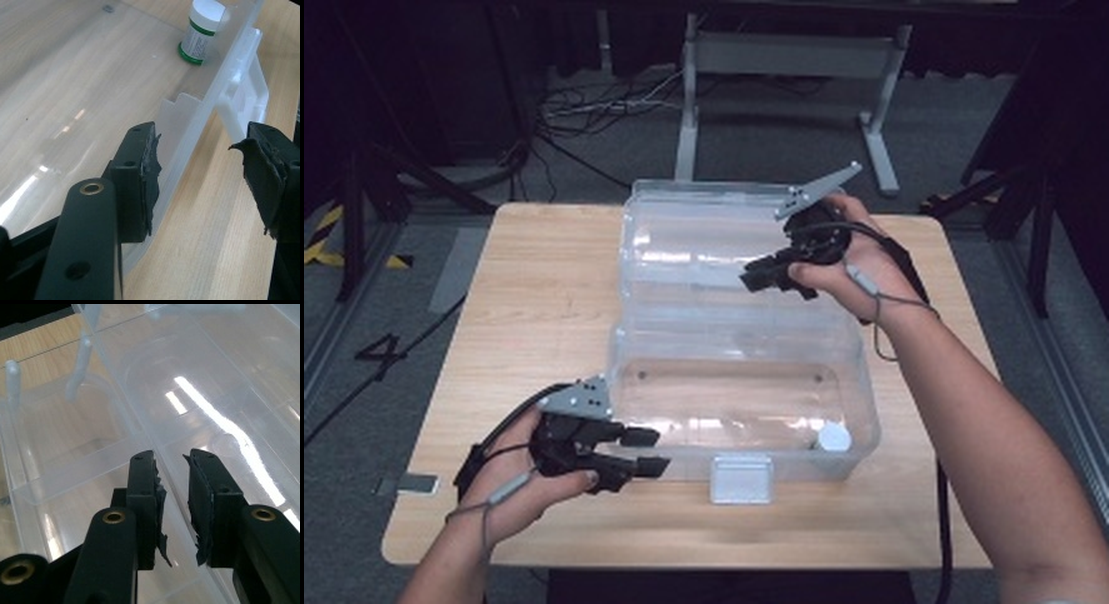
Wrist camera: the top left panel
Operator: What's the depth of the spot at pixel (119,165) in this frame?
Robot: 0.082 metres
Operator: Find the distance between the spot at pixel (43,80) and the spot at pixel (59,198).
Robot: 0.113 metres
Operator: How far off is the spot at pixel (59,198) from whoever took this picture?
Robot: 0.193 metres
Operator: Farther one, the spot at pixel (233,151) or the spot at pixel (264,209)?
Robot: the spot at pixel (233,151)
